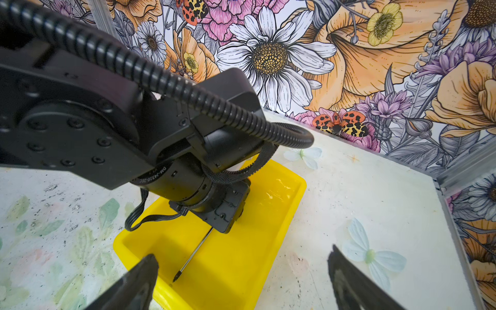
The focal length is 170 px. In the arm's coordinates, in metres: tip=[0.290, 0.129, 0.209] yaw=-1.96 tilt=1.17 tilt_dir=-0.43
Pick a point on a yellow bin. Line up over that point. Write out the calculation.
Yellow bin: at (221, 281)
Where the gripper would land: (225, 298)
Offset right in the picture ≈ -0.008 m
Offset up in the picture ≈ 0.019 m
Picture right, in the arm's axes = (cos(yaw), sin(yaw)) = (cos(-1.96), sin(-1.96)) = (-0.379, -0.925)
Picture up, in the arm's axes = (-sin(yaw), cos(yaw)) = (0.925, -0.379)
Move = offset right × picture right + offset up × picture up = -0.008 × (-0.379, -0.925) + 0.019 × (0.925, -0.379) = (0.021, 0.000) m
New position = tip + move = (0.290, 0.129) + (0.021, 0.000) = (0.311, 0.129) m
Length of the move = √(0.021² + 0.000²) = 0.021 m
Lined up already (within 0.02 m)? 0.021 ≥ 0.02, so no
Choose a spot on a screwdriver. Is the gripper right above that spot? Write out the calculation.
Screwdriver: at (179, 272)
Where the gripper would land: (225, 298)
Offset right in the picture ≈ -0.070 m
Offset up in the picture ≈ 0.029 m
Picture right, in the arm's axes = (cos(yaw), sin(yaw)) = (cos(-1.96), sin(-1.96)) = (-0.379, -0.925)
Picture up, in the arm's axes = (-sin(yaw), cos(yaw)) = (0.925, -0.379)
Move = offset right × picture right + offset up × picture up = -0.070 × (-0.379, -0.925) + 0.029 × (0.925, -0.379) = (0.053, 0.054) m
New position = tip + move = (0.290, 0.129) + (0.053, 0.054) = (0.343, 0.183) m
Length of the move = √(0.053² + 0.054²) = 0.076 m
Lined up (within 0.02 m)? 0.076 ≥ 0.02, so no
